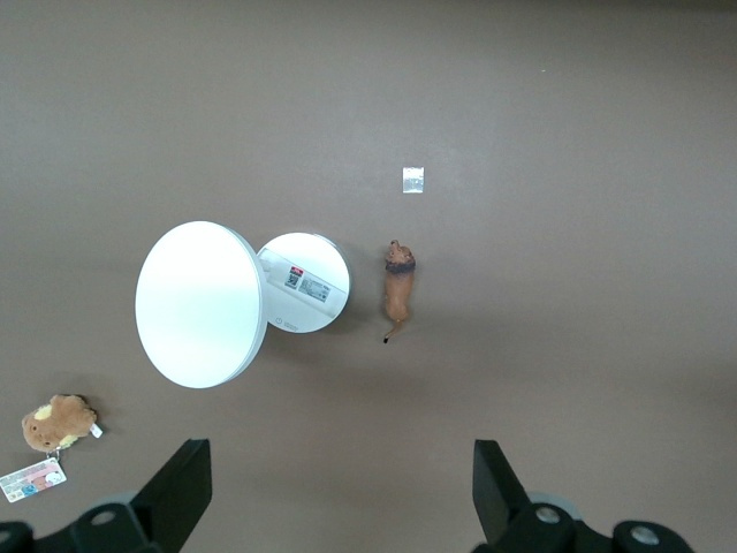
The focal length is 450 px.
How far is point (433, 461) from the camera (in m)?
0.58
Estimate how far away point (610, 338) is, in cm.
54.7
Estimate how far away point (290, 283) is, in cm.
52.5
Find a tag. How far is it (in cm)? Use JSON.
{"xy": [44, 475], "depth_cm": 59.5}
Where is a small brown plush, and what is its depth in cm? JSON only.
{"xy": [62, 421], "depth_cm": 55.8}
